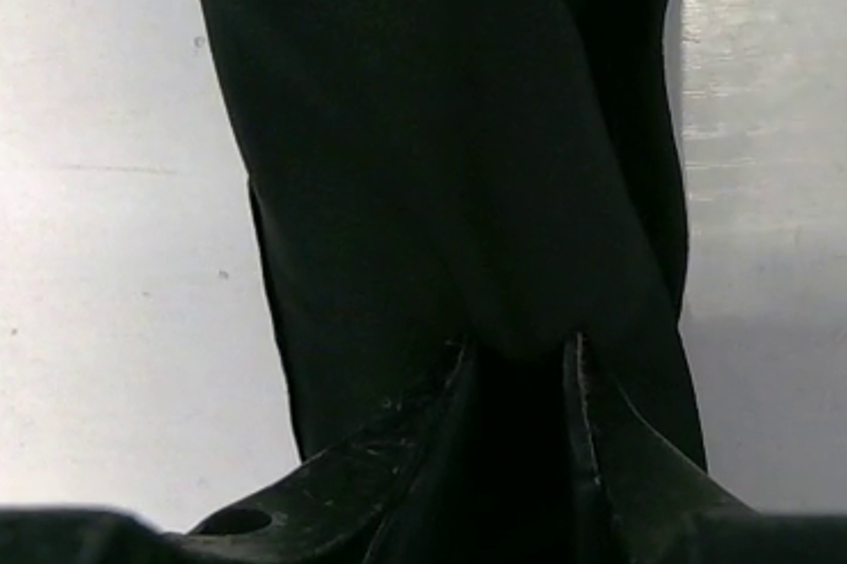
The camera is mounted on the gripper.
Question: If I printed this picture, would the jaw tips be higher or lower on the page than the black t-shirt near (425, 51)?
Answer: lower

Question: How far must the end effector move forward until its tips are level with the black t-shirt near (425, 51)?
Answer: 0.8 inches

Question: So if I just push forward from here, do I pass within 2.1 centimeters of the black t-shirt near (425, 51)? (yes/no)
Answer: no

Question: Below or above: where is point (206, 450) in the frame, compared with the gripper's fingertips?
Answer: below

